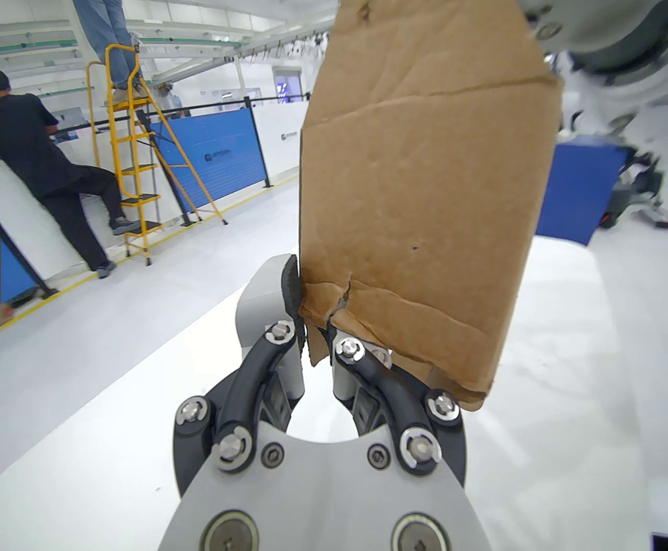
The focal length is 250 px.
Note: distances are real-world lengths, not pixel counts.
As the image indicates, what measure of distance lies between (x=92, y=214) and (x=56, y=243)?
0.366 m

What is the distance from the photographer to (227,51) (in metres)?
4.654

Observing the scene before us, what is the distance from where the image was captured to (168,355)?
383mm

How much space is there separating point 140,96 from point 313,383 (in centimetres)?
270.5

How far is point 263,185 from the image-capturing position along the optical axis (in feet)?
12.448

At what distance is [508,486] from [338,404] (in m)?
0.177

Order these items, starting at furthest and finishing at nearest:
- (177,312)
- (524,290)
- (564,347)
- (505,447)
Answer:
(177,312) → (524,290) → (564,347) → (505,447)

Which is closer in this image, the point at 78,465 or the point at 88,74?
the point at 78,465

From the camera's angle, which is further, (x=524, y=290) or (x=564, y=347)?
(x=524, y=290)

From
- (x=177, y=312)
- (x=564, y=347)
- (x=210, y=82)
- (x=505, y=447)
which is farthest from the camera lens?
(x=210, y=82)

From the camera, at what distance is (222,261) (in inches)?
79.84

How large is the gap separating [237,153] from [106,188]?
1639 mm

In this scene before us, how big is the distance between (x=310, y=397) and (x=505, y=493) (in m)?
0.210

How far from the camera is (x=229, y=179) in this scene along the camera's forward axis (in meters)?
3.178

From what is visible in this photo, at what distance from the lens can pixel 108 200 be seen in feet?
6.638

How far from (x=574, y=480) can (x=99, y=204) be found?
3.089m

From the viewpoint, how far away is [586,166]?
2.369 ft

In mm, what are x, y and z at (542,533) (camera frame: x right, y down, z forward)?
(178, 206, 175)

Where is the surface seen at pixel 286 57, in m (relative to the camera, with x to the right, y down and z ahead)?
(-0.812, -4.688, 4.995)

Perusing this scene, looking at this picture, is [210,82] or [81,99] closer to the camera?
[81,99]

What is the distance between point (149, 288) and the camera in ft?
5.956

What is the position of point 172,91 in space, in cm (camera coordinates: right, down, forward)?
(-309.9, -388.2, 481.0)

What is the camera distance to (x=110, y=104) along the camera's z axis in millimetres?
1773
